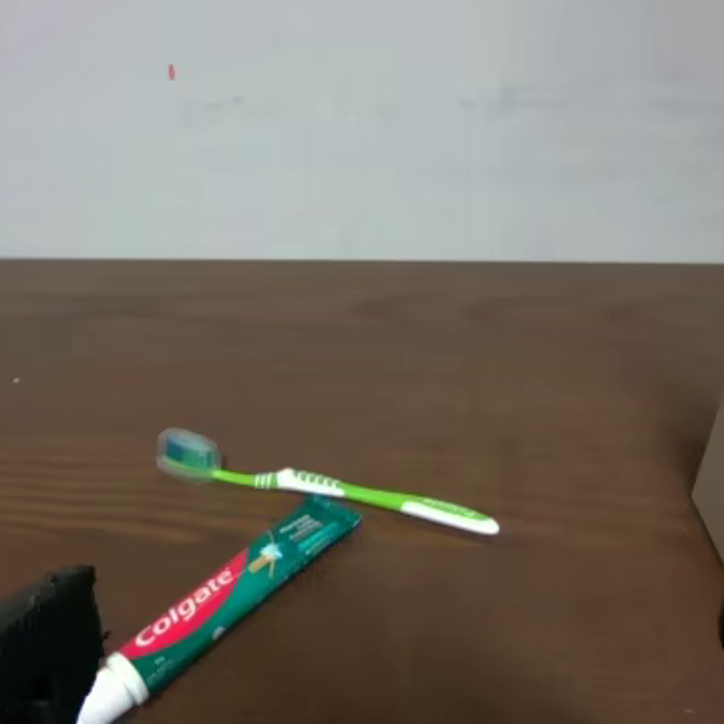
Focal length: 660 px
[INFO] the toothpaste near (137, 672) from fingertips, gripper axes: Left by 4 inches; down by 6 inches; forward by 4 inches.
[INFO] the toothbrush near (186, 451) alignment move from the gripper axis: Left by 5 inches; down by 5 inches.
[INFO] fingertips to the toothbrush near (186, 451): 11 inches.
